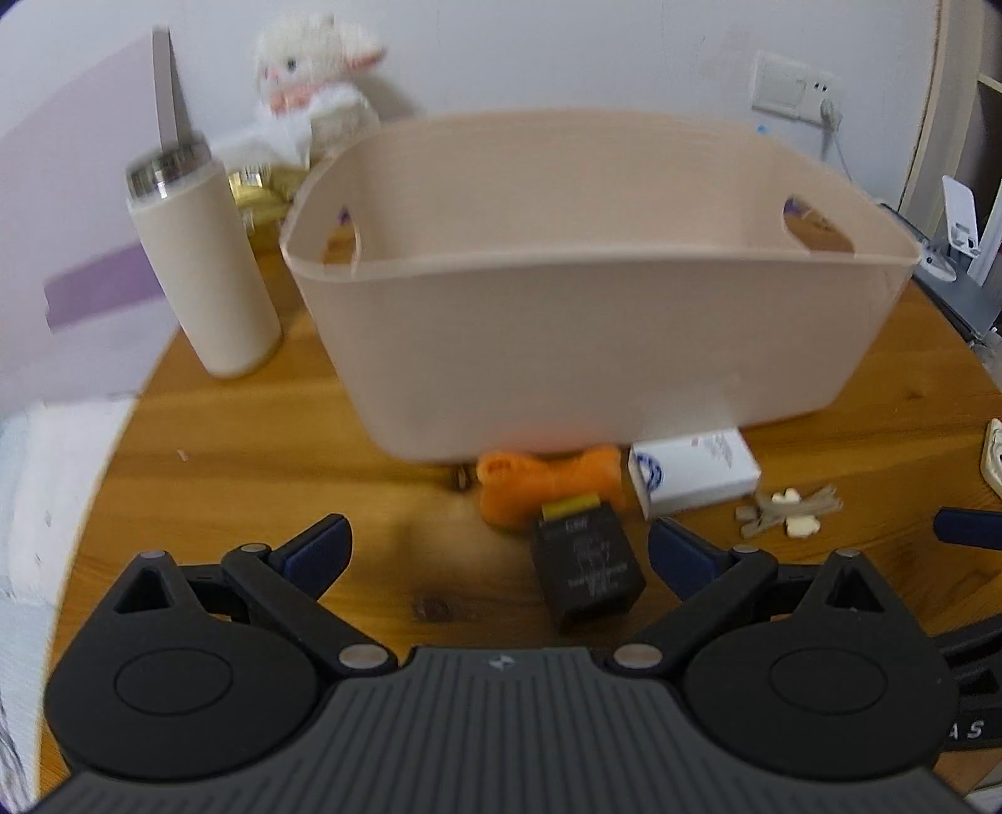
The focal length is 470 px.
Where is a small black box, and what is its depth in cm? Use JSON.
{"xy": [589, 575], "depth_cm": 15.3}
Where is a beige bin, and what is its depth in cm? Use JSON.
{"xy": [555, 281], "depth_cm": 13.2}
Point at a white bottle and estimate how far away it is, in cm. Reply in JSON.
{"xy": [182, 207], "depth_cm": 18.7}
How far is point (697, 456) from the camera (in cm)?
20.3
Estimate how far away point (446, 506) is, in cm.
21.0
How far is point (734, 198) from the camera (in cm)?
29.6
